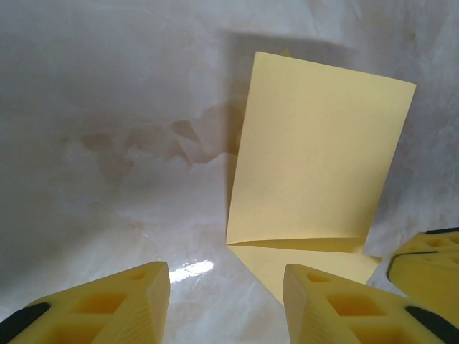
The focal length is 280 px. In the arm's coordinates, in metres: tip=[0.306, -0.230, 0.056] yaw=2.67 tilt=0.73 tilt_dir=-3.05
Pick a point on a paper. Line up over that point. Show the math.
Paper: pixel (323, 128)
Spot straight below the gripper: (169, 243)
Error right in the picture: about 0.072 m
Error up in the picture: about 0.053 m
Picture right, in the arm's axes = (cos(yaw), sin(yaw)) = (cos(2.67), sin(2.67)) = (-0.891, 0.454)
Picture up, in the arm's axes = (-sin(yaw), cos(yaw)) = (-0.454, -0.891)
Move = error right * picture right + error up * picture up = 0.072 * (-0.891, 0.454) + 0.053 * (-0.454, -0.891) = (-0.088, -0.015) m
Goal = tip + move = (0.306, -0.230) + (-0.088, -0.015) = (0.218, -0.245) m
Length of the move = sqrt((-0.088)^2 + (-0.015)^2) = 0.089 m
Already lined up (within 0.02 m)? 0.089 >= 0.02, so no
